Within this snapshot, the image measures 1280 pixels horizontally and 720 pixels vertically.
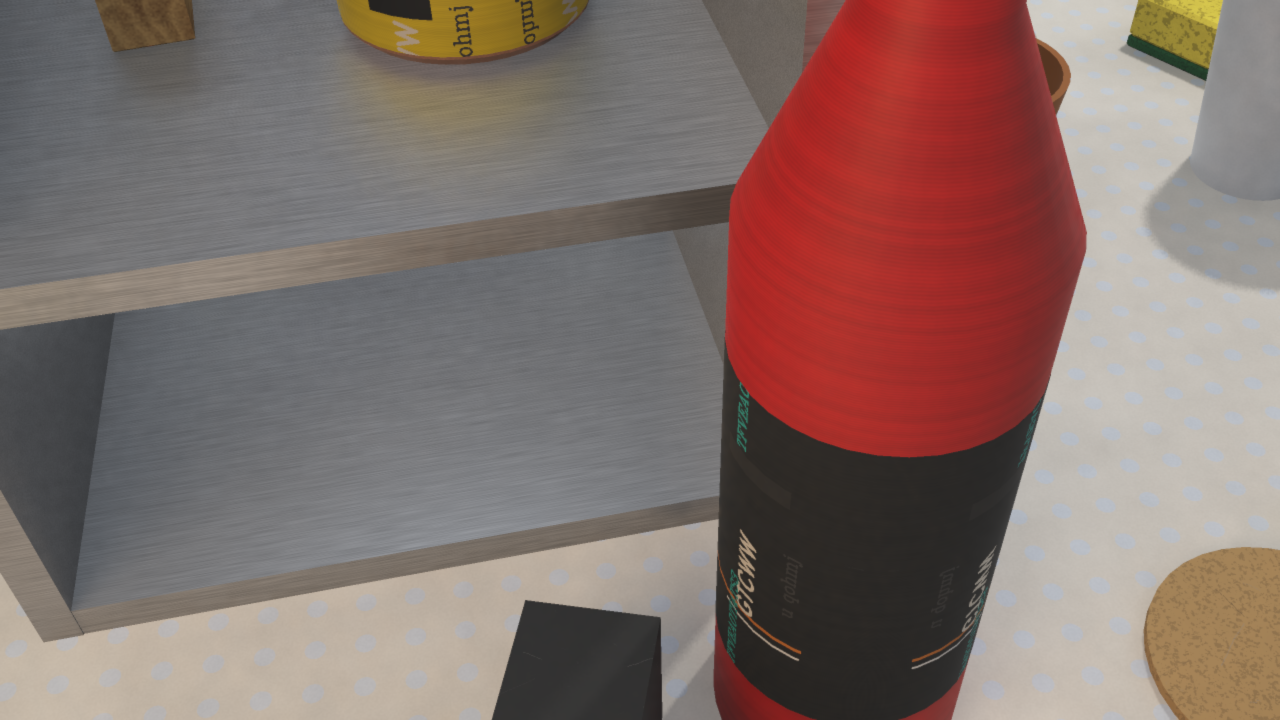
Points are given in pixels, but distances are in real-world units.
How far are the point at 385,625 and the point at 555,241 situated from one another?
0.154m

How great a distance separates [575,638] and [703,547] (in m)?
0.099

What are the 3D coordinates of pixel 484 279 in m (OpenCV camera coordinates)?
(-0.066, -0.034, 0.527)

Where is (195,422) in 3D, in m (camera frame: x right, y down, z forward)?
(-0.168, 0.024, 0.469)

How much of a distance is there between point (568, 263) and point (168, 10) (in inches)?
7.60

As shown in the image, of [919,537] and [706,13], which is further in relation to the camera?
[706,13]

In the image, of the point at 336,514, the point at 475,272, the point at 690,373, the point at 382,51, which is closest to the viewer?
the point at 382,51

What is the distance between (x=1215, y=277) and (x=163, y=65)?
1.410 ft

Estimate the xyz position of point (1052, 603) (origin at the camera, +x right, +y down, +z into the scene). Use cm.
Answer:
(13.9, 8.2, 41.7)

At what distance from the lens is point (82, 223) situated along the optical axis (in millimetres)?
339

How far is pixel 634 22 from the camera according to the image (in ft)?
1.357

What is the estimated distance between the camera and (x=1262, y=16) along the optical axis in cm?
51.8

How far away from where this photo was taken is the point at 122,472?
1.481 ft

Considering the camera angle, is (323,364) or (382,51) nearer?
(382,51)

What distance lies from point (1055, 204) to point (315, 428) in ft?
1.005

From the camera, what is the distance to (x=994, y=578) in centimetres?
42.5

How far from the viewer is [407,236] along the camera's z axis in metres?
0.335

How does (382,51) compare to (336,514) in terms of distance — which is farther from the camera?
(336,514)

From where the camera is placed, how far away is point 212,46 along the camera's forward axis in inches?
16.06

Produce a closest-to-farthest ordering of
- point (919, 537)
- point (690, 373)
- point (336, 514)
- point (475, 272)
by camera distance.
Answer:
point (919, 537) → point (336, 514) → point (690, 373) → point (475, 272)

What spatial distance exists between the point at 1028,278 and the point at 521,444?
0.250m

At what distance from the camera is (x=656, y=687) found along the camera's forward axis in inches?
14.19

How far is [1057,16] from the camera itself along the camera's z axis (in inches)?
27.79
